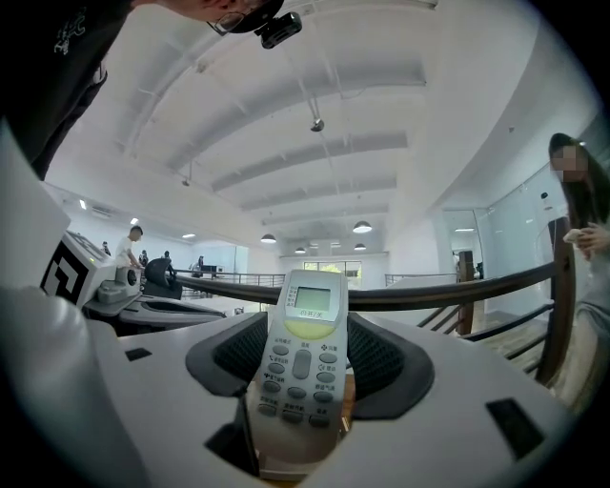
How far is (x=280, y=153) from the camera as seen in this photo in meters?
2.951

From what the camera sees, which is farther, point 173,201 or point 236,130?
point 173,201

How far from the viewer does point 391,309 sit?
17.56 inches

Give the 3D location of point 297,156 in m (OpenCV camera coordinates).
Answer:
(-0.202, -2.041, 3.070)

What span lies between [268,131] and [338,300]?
322.9 centimetres

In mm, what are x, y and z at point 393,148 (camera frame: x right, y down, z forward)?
(1790, -1993, 2413)

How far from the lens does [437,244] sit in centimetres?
227.4

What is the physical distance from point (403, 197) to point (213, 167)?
16.256ft

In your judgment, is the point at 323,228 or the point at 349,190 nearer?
the point at 349,190

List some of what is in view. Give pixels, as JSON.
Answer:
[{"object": "dark railing", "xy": [449, 287]}, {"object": "remote control", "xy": [300, 374]}]

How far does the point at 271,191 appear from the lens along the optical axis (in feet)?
14.424

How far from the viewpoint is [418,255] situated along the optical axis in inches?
118.00

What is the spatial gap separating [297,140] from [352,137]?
110.3cm

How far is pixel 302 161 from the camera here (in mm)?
3045

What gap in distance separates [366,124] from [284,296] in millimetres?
3220

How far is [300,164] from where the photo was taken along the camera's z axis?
10.180ft

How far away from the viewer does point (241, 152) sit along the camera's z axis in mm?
2802

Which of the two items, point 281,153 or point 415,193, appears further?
point 281,153
